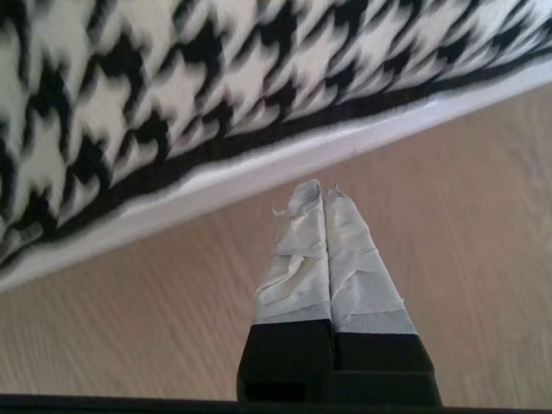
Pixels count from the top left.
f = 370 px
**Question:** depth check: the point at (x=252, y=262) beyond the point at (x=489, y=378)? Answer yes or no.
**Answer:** No.

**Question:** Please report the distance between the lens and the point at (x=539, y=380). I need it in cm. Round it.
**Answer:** Approximately 41 cm.

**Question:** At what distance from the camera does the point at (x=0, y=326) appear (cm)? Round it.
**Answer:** Approximately 28 cm.

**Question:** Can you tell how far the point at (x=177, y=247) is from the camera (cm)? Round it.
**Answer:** Approximately 31 cm.

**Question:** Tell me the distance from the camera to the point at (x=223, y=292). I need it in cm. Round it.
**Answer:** Approximately 32 cm.

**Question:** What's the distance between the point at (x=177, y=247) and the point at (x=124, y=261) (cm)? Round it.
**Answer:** Approximately 4 cm.

